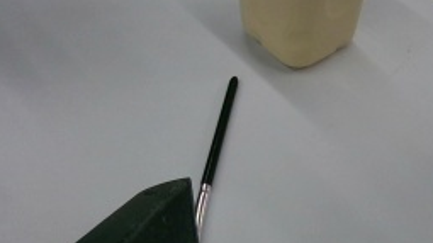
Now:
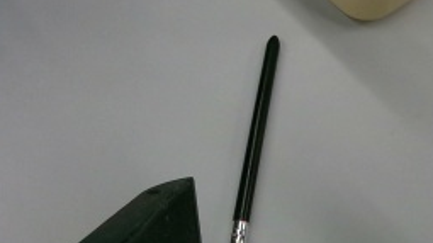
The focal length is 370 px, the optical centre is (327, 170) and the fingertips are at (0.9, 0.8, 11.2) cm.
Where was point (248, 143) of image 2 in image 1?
[209, 154]
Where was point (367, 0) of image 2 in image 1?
[299, 53]
